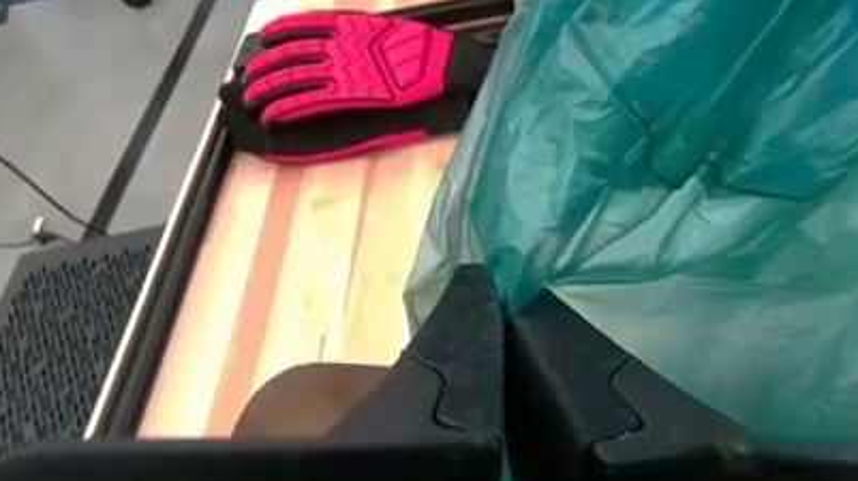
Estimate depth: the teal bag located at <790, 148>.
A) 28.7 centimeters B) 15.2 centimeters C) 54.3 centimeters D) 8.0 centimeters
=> B)
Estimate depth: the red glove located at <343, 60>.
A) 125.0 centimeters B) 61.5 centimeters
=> B)
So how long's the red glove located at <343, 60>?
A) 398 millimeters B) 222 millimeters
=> B)
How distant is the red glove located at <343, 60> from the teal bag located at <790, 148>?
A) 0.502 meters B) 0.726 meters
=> A)
